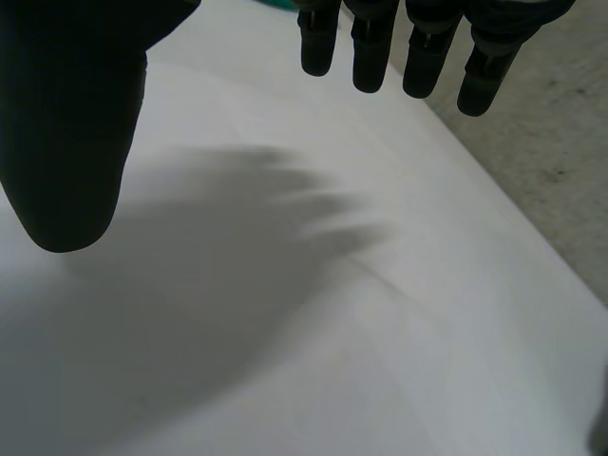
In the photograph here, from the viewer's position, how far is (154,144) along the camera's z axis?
0.168 meters

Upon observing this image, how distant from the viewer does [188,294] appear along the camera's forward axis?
0.431 ft

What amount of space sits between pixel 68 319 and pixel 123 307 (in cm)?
1.5

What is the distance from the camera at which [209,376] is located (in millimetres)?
118

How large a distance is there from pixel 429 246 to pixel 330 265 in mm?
118

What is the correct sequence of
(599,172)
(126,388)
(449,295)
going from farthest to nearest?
(599,172) → (449,295) → (126,388)

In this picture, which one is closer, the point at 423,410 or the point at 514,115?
the point at 423,410

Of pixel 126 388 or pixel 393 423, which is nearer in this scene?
pixel 126 388

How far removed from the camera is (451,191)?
0.406 m

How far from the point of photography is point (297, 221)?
0.195 meters

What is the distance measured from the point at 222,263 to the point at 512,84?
628mm

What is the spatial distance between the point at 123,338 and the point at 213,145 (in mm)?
112

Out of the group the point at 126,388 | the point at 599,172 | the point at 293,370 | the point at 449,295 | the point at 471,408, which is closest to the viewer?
the point at 126,388

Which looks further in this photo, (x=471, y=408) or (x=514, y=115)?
(x=514, y=115)

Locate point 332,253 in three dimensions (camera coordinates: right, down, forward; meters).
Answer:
(0.017, 0.015, 0.197)

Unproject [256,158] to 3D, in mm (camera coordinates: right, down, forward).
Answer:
(-24, -37, 210)

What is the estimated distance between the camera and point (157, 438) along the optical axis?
0.100m

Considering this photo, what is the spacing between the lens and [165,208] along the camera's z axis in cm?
14.8

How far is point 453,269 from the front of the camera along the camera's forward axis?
276 millimetres

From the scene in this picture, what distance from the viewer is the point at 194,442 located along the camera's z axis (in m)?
0.104

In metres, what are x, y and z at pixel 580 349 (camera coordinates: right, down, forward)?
(0.258, 0.114, 0.341)
